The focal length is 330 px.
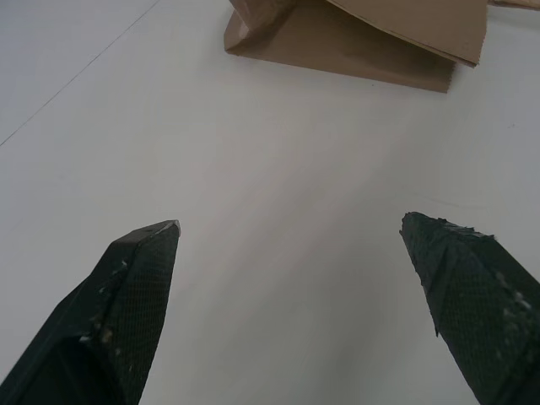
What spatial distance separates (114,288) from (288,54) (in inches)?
7.83

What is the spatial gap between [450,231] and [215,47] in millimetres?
223

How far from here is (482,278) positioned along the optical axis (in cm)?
6.6

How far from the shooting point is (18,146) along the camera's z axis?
10.41 inches

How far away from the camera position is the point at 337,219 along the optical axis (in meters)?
0.167

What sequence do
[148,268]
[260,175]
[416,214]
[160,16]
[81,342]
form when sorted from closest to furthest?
[81,342]
[148,268]
[416,214]
[260,175]
[160,16]

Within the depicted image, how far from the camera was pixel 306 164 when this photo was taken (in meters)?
0.186

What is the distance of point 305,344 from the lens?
143mm

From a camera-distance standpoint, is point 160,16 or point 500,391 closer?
point 500,391

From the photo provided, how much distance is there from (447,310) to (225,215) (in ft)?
0.411

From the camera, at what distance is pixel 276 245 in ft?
0.557

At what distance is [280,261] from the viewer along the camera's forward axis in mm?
165

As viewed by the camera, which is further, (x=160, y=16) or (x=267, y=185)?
(x=160, y=16)

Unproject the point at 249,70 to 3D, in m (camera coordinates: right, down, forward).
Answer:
(-0.014, -0.091, 0.226)

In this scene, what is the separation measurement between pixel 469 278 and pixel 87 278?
0.078 metres

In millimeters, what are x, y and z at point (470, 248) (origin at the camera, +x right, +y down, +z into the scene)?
(43, 9, 70)

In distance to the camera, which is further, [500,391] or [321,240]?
[321,240]

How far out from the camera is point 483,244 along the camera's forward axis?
7.1 cm

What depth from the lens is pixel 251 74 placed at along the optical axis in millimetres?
224

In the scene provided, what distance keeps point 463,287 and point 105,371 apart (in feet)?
0.242

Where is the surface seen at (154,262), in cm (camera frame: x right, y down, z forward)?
(-2.8, 1.4, 8.0)

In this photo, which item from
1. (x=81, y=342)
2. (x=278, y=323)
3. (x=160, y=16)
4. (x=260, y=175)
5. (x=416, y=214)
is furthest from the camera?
(x=160, y=16)

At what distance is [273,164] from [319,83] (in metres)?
0.062
